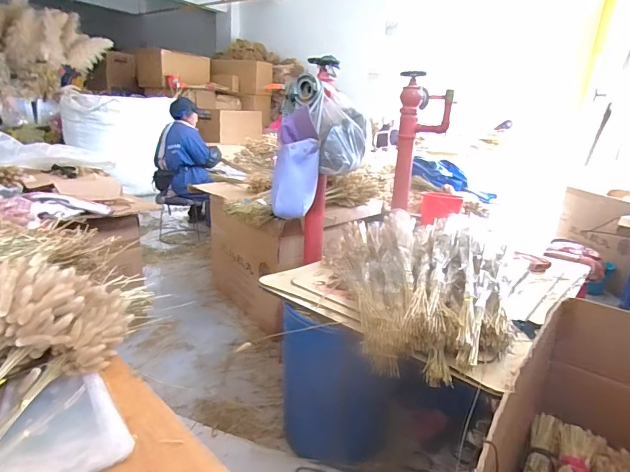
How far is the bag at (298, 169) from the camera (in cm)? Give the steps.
Edges: (305, 105), (288, 219)
True span ≈ 37.9 cm
Apparent span = √((305 - 288)² + (219 - 105)²) = 115 px
Focal length ≈ 400 px
Depth = focal length · true span / apparent span = 400 · 37.9 / 115 = 131.8 cm
